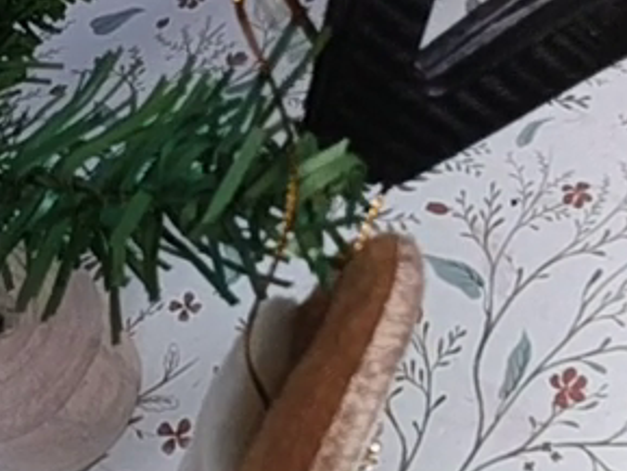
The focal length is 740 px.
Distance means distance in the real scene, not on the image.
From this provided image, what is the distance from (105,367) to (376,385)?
0.186 m

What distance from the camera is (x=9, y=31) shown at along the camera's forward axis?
164 millimetres

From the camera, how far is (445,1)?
382 mm

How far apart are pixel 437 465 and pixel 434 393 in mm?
27

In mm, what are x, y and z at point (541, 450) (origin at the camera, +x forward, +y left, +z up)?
(254, -83, -78)

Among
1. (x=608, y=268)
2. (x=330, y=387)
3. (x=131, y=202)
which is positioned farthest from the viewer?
(x=608, y=268)

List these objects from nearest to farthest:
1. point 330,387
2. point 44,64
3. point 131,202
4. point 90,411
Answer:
point 330,387
point 131,202
point 90,411
point 44,64

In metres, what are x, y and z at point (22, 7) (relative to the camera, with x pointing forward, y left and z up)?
(0.158, 0.068, 0.053)

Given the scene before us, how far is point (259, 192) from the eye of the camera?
0.098 m

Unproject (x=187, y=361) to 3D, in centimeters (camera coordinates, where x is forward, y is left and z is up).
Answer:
(28.3, 4.8, -4.9)

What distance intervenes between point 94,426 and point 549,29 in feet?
0.696

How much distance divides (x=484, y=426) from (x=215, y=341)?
10.7 centimetres

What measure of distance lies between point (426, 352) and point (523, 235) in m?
0.067

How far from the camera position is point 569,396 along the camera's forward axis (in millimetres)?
263

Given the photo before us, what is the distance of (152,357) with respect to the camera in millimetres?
285

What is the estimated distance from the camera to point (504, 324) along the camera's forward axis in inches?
11.06

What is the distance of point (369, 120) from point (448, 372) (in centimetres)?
19.5

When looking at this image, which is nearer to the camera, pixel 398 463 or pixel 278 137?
pixel 278 137

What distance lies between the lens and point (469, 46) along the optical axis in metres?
0.096

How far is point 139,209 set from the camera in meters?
0.099

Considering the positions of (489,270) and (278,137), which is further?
(489,270)

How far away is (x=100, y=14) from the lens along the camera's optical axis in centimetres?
40.0

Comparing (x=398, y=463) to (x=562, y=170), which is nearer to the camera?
(x=398, y=463)
